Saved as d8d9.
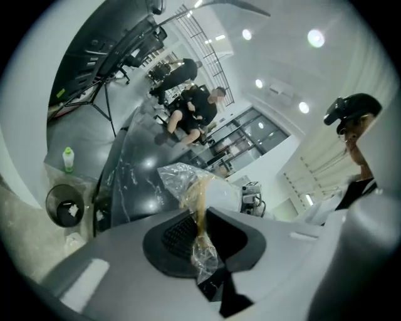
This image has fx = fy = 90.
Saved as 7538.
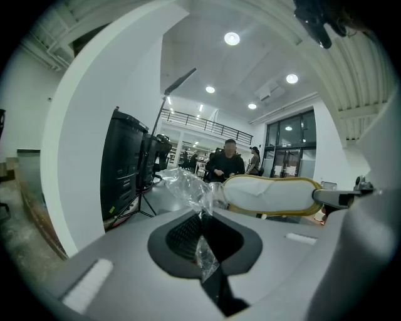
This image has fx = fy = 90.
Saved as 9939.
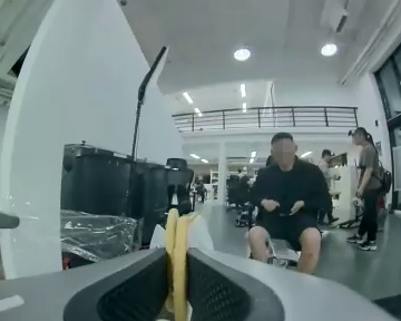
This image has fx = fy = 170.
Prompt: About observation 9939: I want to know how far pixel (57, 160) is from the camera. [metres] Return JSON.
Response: {"value_m": 0.60}

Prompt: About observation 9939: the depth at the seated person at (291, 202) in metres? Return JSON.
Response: {"value_m": 1.17}

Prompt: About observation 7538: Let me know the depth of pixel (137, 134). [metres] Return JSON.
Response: {"value_m": 0.85}

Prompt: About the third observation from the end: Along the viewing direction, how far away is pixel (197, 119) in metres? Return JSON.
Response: {"value_m": 1.35}

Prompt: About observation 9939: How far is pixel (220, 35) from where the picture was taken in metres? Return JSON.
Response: {"value_m": 5.02}

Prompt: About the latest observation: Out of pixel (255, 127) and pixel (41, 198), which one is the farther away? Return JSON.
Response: {"value": "pixel (255, 127)"}

